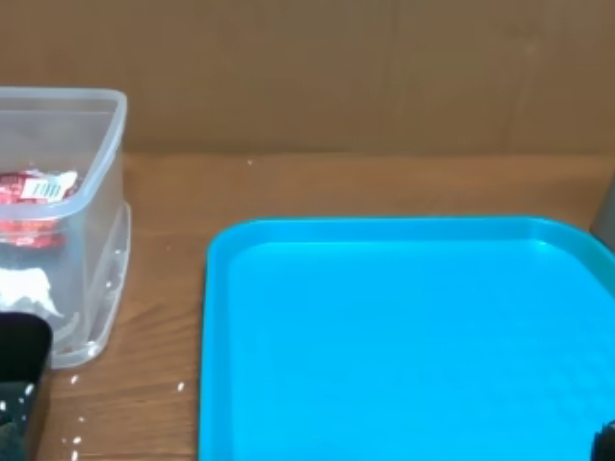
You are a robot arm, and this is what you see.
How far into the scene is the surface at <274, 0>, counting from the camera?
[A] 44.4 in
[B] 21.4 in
[B]
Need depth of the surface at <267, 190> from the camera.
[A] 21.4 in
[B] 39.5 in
[A]
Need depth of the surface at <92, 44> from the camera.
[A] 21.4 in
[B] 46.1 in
[A]
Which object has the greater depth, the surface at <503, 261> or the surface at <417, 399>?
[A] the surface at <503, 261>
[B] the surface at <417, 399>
[A]
